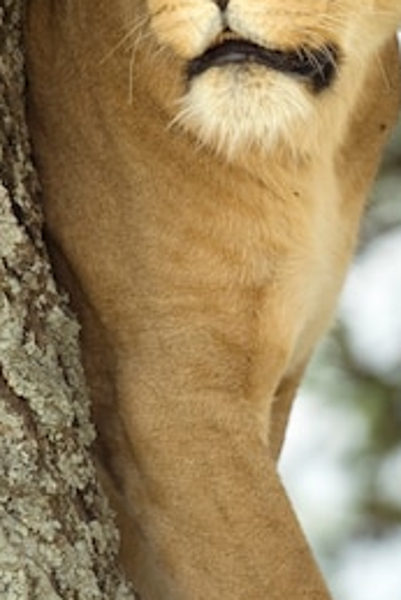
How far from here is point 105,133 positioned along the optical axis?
7.64 m

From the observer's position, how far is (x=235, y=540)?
24.1 ft

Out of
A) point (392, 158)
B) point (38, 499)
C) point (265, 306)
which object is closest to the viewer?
point (38, 499)

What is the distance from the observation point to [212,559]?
24.2ft

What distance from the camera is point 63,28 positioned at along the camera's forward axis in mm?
7785

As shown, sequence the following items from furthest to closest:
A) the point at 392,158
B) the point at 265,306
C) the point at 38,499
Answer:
1. the point at 392,158
2. the point at 265,306
3. the point at 38,499

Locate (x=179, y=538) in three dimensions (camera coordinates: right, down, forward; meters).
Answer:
(-0.03, 0.37, 7.43)

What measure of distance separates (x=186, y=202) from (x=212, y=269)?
137mm

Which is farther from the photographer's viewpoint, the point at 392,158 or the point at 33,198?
the point at 392,158

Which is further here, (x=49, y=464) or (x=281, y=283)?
(x=281, y=283)

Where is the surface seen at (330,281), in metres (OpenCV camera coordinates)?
(0.22, -0.03, 8.13)

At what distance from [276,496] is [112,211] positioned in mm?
527

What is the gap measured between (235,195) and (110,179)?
9.4 inches

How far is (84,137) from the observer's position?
7.61 meters

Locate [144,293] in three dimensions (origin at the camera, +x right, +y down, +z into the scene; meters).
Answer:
(-0.09, -0.01, 7.48)

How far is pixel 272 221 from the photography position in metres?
7.73

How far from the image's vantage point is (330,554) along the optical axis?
15163mm

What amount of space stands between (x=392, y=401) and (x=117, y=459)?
22.7ft

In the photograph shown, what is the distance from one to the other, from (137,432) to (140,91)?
0.60 meters

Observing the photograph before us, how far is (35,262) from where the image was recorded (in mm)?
6751

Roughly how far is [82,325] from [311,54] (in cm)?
57

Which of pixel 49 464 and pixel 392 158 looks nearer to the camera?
pixel 49 464

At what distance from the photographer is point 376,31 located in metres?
7.87
